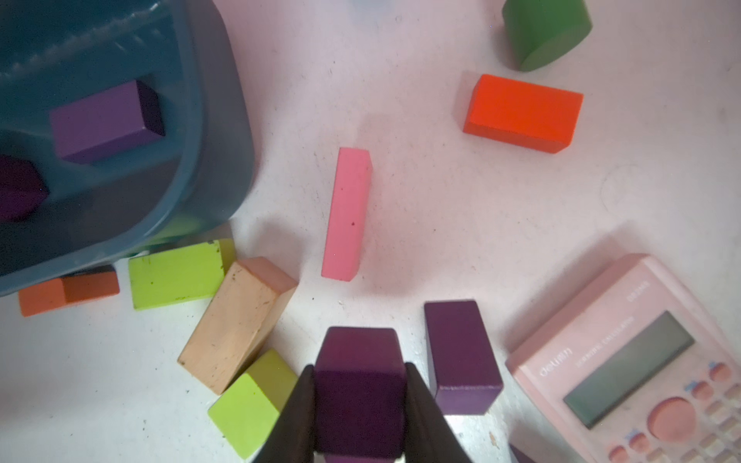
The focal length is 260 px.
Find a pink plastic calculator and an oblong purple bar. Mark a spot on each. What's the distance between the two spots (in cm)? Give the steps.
Pink plastic calculator: pixel (625, 360), depth ≈ 12.3 cm
Oblong purple bar: pixel (461, 352), depth ≈ 12.8 cm
Gap in the image plane ≈ 7.5 cm
Depth gap = 12.8 − 12.3 = 0.5 cm
Distance = √(gap in the image plane² + depth gap²) = √(7.5² + 0.5²) = 7.5 cm
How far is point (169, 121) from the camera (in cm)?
16.9
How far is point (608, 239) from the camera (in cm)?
13.9
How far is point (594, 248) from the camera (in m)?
0.139
